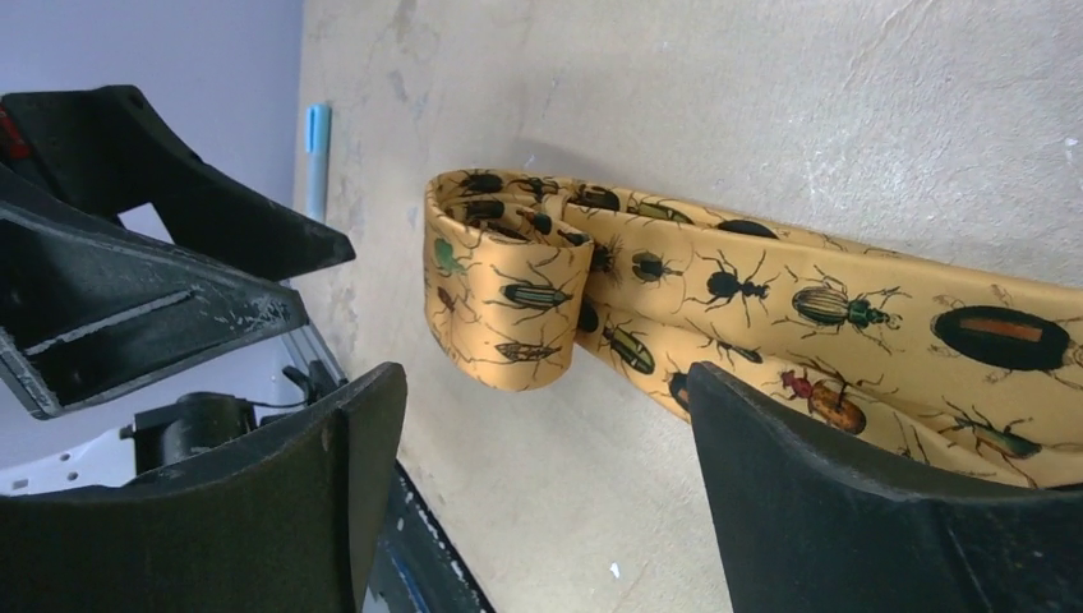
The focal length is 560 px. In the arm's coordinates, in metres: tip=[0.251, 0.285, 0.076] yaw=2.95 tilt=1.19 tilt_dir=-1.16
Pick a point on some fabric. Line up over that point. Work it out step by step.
Fabric: at (915, 350)
Where the gripper would land: (704, 358)
Offset right in the image ≈ 0.070 m
Offset up in the image ≈ 0.007 m
Image right, in the arm's axes = (cos(yaw), sin(yaw)) = (cos(2.95), sin(2.95)) = (-0.982, 0.190)
Image up, in the arm's axes = (-sin(yaw), cos(yaw)) = (-0.190, -0.982)
Move = offset right × image right + offset up × image up = 0.070 × (-0.982, 0.190) + 0.007 × (-0.190, -0.982) = (-0.070, 0.006) m
New position = tip + move = (0.251, 0.285) + (-0.070, 0.006) = (0.181, 0.291) m
Distance to move = √((-0.070)² + 0.006²) = 0.070 m
Lined up already (within 0.02 m)? 0.070 ≥ 0.02, so no
